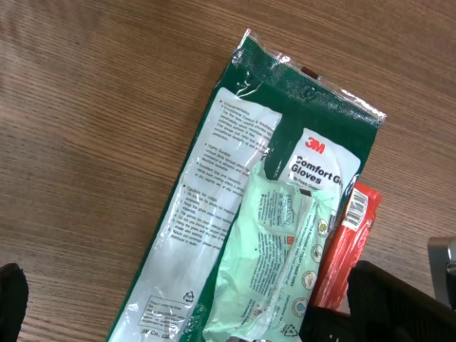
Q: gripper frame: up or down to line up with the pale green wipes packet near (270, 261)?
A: Shift down.
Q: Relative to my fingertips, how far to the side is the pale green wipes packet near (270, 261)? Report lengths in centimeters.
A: 5.4 cm right, more or less.
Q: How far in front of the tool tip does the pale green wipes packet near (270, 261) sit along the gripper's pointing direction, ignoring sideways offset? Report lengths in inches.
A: Still 3.3 in.
